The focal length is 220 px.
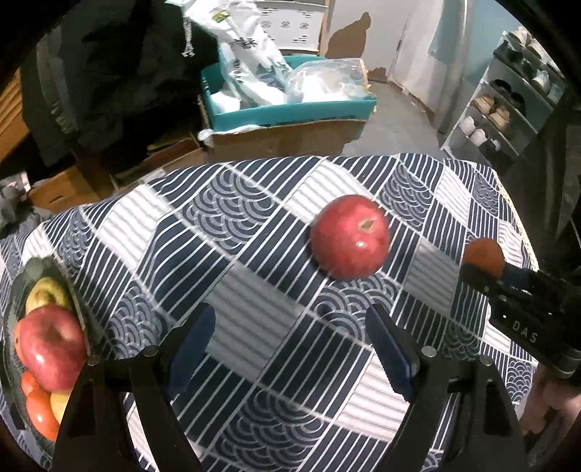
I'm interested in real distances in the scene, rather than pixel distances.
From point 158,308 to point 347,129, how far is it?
19.36 inches

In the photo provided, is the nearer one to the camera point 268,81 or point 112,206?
point 112,206

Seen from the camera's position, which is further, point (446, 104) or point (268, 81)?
point (446, 104)

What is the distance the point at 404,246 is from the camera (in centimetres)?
22.5

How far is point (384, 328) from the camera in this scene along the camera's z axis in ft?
0.29

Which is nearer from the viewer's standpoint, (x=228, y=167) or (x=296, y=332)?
(x=296, y=332)

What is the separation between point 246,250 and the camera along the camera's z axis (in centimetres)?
19.3

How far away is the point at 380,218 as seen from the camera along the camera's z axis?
0.17m

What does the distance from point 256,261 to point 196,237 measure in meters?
0.06

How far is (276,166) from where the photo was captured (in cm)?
22.1

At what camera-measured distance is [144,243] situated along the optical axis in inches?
6.80

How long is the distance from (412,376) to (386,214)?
20.5cm

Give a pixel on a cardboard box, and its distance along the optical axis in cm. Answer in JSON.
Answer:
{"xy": [287, 109], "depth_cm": 34.5}

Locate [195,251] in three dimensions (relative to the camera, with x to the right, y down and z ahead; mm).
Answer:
(-80, 6, 180)

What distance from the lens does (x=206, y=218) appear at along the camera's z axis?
0.19m

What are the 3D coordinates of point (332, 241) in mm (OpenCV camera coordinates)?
(32, -2, 161)

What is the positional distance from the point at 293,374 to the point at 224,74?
0.49 m

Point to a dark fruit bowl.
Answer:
(78, 309)

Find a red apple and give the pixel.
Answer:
[51, 347]

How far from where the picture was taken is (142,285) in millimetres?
158

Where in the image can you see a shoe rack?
(508,109)
